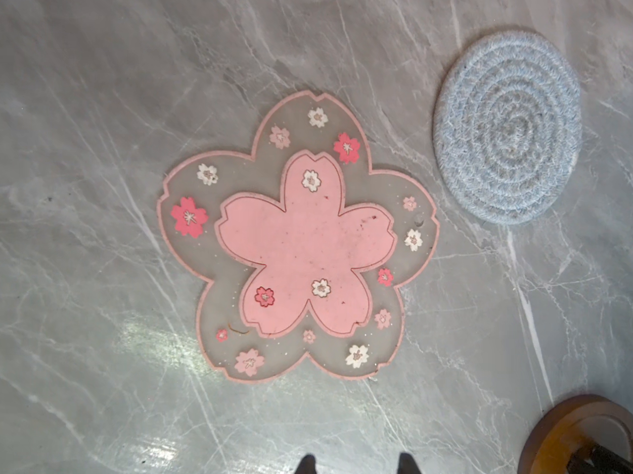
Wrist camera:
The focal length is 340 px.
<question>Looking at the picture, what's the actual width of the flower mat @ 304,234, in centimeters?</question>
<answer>Measured across, the flower mat @ 304,234 comes to 14.5 cm.</answer>
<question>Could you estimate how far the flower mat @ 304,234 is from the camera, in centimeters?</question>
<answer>In camera coordinates, the flower mat @ 304,234 has a depth of 19.1 cm.</answer>
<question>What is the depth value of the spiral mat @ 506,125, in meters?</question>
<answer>The spiral mat @ 506,125 appears at a camera distance of 0.208 m.</answer>
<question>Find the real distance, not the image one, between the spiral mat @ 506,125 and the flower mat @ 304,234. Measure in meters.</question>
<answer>The actual distance between the spiral mat @ 506,125 and the flower mat @ 304,234 is close to 0.139 m.</answer>
